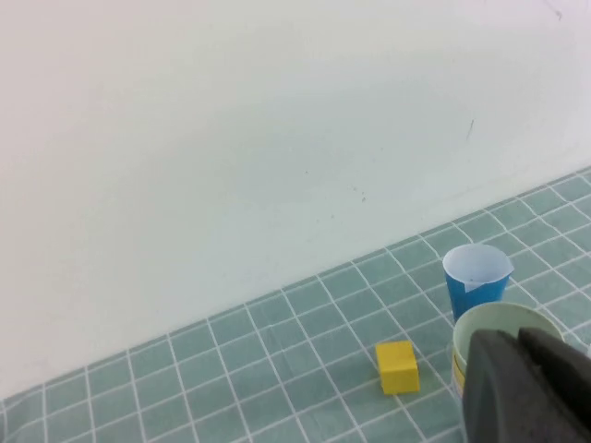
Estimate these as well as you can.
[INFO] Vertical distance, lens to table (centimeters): 48.5
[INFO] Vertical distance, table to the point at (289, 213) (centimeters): 10.4
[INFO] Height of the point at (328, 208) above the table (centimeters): 9.0
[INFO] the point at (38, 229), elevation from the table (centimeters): 18.9
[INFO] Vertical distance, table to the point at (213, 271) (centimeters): 6.2
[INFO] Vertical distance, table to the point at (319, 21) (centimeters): 31.1
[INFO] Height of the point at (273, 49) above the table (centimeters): 29.8
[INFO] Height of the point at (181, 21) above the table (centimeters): 34.5
